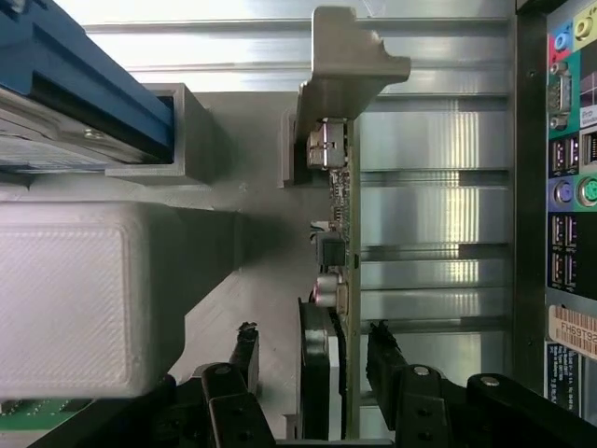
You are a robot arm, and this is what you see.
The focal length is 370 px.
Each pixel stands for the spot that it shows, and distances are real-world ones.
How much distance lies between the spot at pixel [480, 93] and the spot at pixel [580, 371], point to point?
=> The straight-line distance between the spot at pixel [480, 93] and the spot at pixel [580, 371] is 15.1 centimetres.
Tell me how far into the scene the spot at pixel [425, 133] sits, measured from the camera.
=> The spot at pixel [425, 133] has a depth from the camera of 19.5 centimetres.
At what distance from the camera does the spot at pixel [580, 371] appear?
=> From the viewpoint of this photo, the spot at pixel [580, 371] is 18.2 centimetres away.
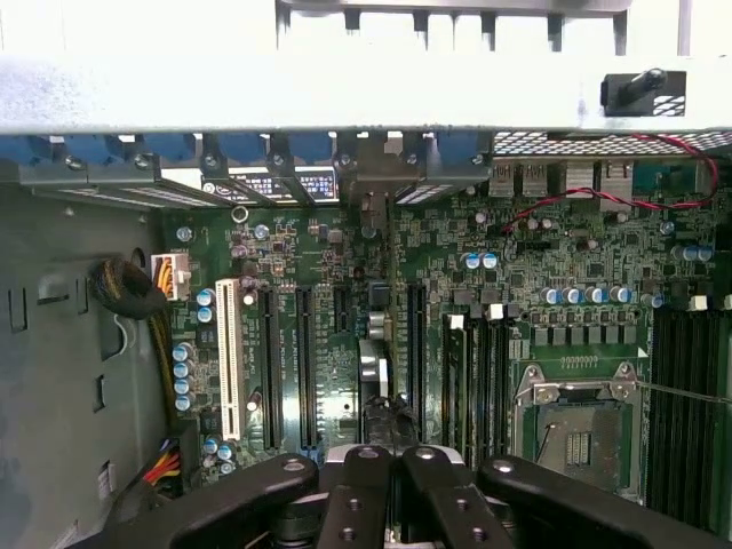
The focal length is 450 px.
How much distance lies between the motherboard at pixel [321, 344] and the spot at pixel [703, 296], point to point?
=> The straight-line distance between the motherboard at pixel [321, 344] and the spot at pixel [703, 296] is 21.1 centimetres.
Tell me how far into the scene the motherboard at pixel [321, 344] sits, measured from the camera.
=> The motherboard at pixel [321, 344] has a depth from the camera of 25.1 centimetres.
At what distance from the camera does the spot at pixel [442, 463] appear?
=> From the viewpoint of this photo, the spot at pixel [442, 463] is 10.8 centimetres away.
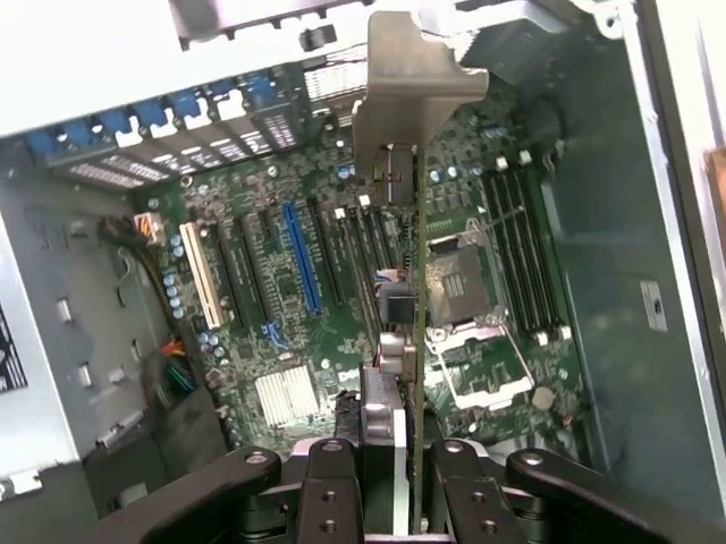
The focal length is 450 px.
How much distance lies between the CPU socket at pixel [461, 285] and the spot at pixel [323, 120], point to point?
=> The straight-line distance between the CPU socket at pixel [461, 285] and the spot at pixel [323, 120] is 17.4 centimetres.
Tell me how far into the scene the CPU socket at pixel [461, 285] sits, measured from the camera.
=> The CPU socket at pixel [461, 285] has a depth from the camera of 37.3 centimetres.
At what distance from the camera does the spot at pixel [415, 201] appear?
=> From the viewpoint of this photo, the spot at pixel [415, 201] is 12.6 centimetres away.
